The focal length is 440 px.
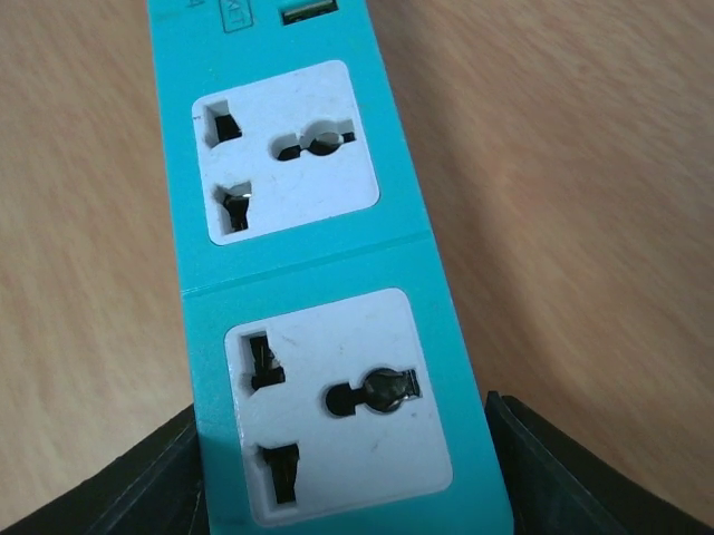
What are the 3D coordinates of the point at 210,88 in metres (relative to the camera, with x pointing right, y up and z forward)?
(-0.030, 0.037, 0.092)

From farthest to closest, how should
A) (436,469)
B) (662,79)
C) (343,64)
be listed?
(662,79)
(343,64)
(436,469)

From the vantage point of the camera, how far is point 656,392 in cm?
9.5

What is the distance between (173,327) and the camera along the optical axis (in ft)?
0.37

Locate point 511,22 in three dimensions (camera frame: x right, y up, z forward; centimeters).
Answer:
(4.4, 6.8, 12.2)

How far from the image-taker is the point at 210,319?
8.0 centimetres

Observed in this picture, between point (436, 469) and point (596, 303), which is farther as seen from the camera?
point (596, 303)

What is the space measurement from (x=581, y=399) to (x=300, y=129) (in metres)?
0.08

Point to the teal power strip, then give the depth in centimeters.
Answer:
[292, 268], 8.0 centimeters

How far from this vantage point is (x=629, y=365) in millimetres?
97

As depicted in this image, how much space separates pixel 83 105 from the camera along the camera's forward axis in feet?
0.44

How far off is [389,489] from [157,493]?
35 mm

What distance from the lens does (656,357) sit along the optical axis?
0.10 meters

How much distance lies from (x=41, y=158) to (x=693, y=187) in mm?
178

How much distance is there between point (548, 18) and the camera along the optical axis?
121mm

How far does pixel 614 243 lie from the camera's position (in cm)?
10.4

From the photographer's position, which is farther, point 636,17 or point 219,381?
point 636,17

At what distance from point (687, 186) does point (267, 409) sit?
0.11m
